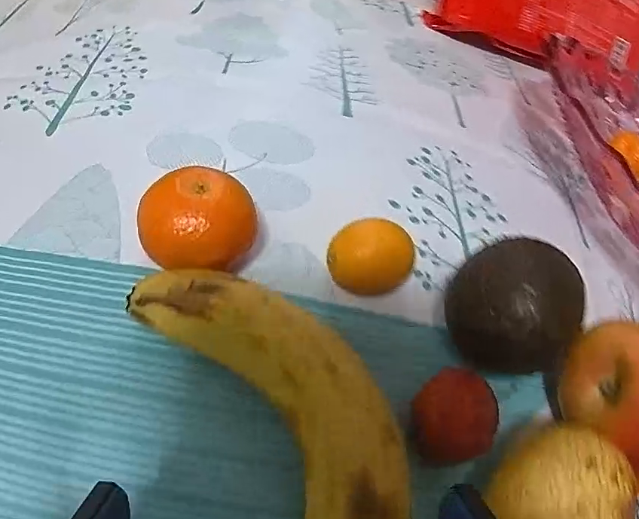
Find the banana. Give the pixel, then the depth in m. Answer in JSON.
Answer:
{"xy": [319, 414], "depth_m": 0.132}

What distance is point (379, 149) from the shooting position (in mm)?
257

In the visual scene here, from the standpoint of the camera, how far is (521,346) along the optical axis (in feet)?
0.513

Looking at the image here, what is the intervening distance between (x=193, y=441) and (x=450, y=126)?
250 millimetres

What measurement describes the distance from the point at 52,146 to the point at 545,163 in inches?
12.32

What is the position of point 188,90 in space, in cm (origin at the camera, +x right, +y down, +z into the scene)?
(-7.3, -10.3, 25.3)

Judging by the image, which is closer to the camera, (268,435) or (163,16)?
(268,435)

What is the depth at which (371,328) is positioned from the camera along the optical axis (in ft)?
0.616

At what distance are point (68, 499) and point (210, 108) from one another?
8.14 inches

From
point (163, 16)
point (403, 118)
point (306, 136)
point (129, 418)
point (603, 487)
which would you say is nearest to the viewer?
point (603, 487)

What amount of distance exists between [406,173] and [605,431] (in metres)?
0.163

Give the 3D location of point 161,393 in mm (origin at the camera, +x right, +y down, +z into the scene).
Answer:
(-55, 46, 151)

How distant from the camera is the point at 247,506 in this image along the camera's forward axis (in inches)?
5.33

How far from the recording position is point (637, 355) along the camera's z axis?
14.6cm

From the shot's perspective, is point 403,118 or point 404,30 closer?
point 403,118

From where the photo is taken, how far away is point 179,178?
0.541 feet

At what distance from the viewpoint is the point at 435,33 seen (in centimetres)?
39.3

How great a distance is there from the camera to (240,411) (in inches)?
6.07
